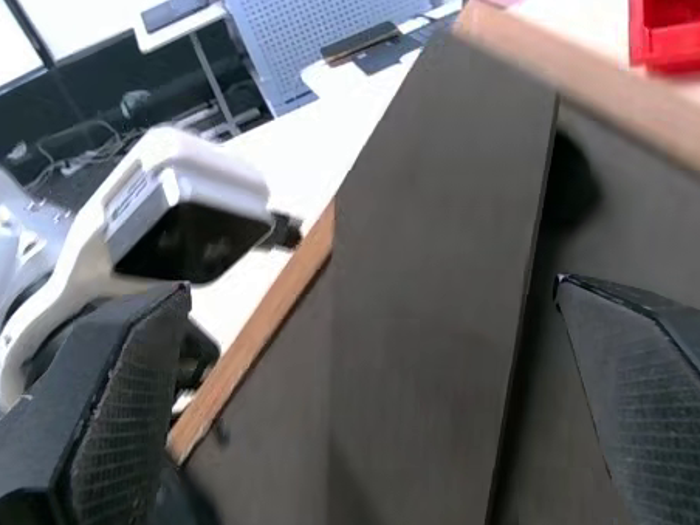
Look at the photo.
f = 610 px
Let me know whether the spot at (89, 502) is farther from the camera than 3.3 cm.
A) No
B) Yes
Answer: B) Yes
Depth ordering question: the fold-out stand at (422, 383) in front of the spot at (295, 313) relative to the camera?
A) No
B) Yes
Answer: B) Yes
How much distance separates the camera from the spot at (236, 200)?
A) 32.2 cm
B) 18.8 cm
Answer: B) 18.8 cm
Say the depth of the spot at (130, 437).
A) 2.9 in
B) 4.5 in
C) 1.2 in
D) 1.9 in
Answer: A) 2.9 in
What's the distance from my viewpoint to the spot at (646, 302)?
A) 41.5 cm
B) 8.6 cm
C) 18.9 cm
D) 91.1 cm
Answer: B) 8.6 cm
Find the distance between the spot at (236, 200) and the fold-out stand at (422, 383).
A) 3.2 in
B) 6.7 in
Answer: A) 3.2 in
